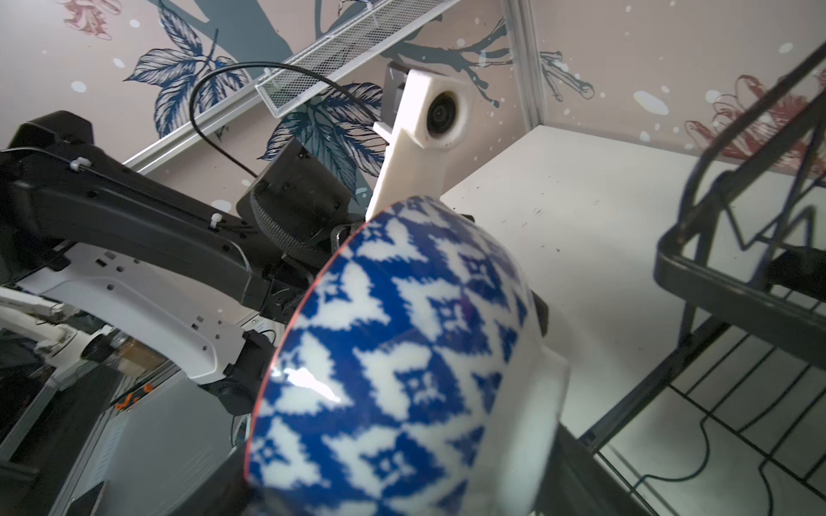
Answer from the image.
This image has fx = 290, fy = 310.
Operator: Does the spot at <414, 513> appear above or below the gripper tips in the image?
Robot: Below.
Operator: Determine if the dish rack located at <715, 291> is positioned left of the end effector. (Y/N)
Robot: N
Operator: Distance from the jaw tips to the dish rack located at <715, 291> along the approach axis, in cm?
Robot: Approx. 2.9 cm.
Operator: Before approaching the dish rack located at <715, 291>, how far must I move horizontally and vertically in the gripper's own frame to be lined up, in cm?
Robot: 11.3 cm to the right; 2.8 cm up.
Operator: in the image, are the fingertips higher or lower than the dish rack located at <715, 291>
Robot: Lower.
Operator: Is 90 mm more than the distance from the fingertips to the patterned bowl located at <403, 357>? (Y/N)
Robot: Y
